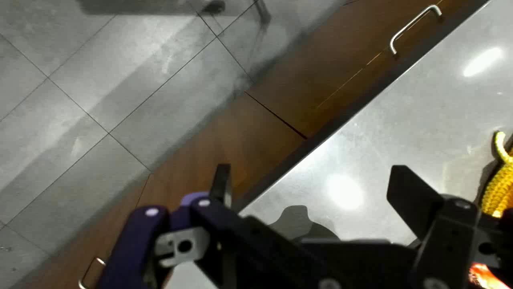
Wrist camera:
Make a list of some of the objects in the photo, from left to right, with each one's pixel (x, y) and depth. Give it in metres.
brown wooden cabinet: [76, 261]; 0.886 m
brown wooden cabinet: [246, 136]; 0.783 m
brown wooden cabinet: [341, 59]; 0.715 m

